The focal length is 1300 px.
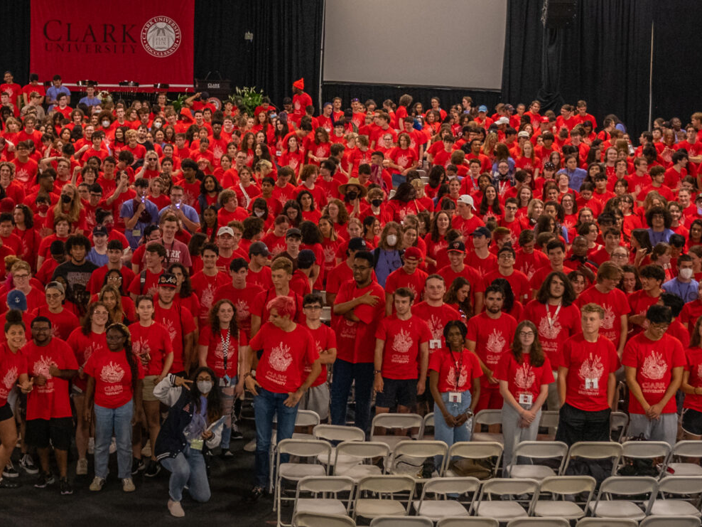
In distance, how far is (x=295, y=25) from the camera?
29.1m

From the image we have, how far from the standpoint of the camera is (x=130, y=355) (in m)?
8.52

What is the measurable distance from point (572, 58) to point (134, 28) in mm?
9290

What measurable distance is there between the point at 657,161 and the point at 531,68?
10910mm

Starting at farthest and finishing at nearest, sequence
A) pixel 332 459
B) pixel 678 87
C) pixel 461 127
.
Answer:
pixel 678 87 > pixel 461 127 > pixel 332 459

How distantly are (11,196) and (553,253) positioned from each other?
5.48 m

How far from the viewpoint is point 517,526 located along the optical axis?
7.18 metres

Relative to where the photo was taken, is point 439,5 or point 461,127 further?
point 439,5

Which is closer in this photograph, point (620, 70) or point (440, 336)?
point (440, 336)

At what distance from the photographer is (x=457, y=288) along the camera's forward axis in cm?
992

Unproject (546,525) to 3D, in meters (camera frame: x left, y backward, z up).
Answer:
(-1.03, -7.18, -1.40)

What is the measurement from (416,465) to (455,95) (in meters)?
20.3

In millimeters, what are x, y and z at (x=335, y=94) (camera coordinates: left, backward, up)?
(373, -29099, 3750)

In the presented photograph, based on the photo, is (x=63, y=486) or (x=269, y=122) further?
(x=269, y=122)

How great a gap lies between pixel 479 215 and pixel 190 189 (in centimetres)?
295

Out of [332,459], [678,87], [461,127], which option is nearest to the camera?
[332,459]

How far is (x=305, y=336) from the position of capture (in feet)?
28.6

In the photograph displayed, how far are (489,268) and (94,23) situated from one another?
19372mm

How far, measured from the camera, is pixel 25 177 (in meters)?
14.2

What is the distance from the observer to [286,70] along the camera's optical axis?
96.5ft

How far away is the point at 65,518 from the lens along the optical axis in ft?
26.9

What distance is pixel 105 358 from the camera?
27.5ft

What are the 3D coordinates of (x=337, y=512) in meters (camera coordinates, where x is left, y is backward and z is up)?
(0.08, -7.65, -1.45)
